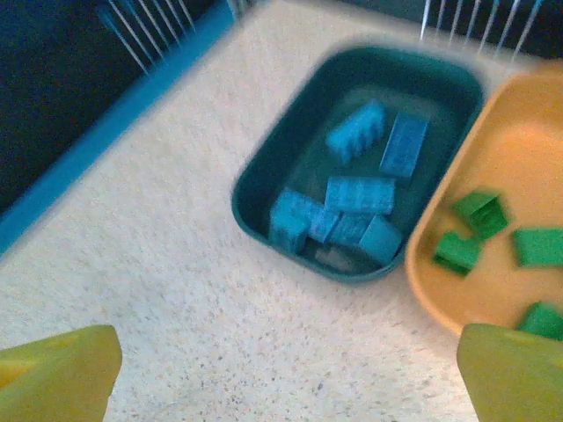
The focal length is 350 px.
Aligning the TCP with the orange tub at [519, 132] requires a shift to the right.
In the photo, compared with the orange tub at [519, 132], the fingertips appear lower.
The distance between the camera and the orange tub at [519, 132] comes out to 330 mm.
